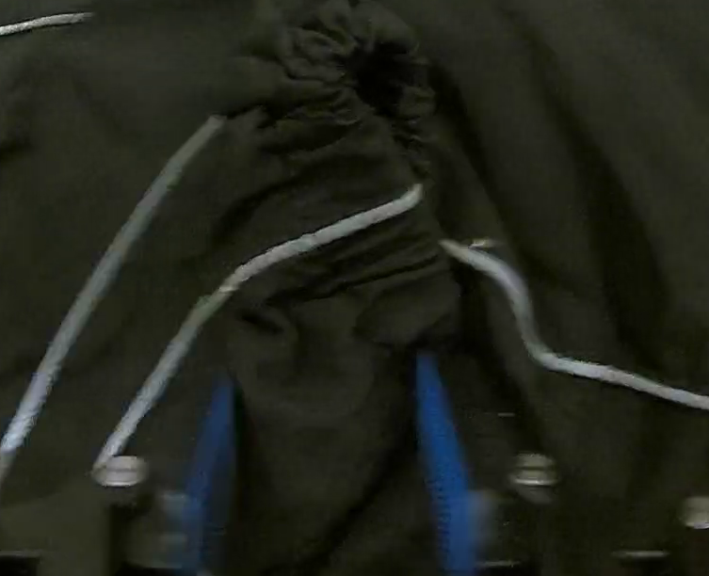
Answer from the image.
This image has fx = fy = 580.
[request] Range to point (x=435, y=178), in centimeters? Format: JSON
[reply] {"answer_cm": 12.8}
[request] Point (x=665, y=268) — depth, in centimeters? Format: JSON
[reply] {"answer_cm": 12.4}
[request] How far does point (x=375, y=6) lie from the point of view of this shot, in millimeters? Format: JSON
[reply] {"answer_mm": 125}
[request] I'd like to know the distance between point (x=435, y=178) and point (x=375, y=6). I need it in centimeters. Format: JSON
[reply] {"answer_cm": 4.4}
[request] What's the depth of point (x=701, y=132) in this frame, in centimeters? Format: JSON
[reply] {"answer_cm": 12.6}
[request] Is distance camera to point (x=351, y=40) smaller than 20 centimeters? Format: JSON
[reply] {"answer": true}
